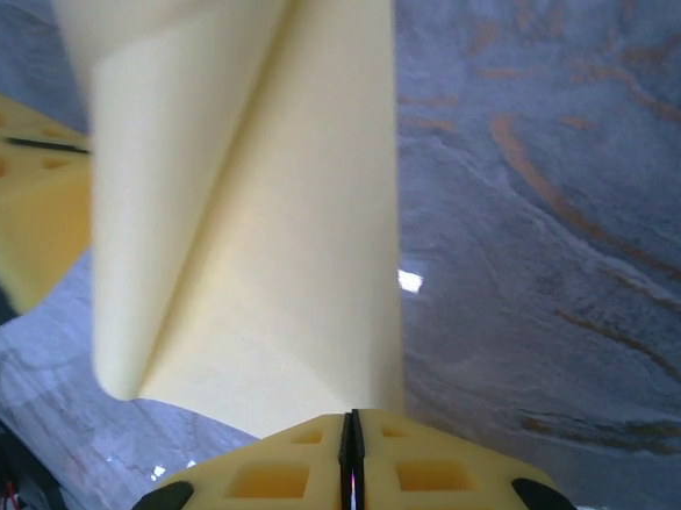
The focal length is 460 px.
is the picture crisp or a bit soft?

a bit soft and blurry

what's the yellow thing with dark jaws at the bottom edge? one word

gripper

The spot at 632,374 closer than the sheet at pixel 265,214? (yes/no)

Yes.

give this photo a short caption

robot grippers by a curled yellow sheet

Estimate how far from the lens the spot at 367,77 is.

7.2 cm.

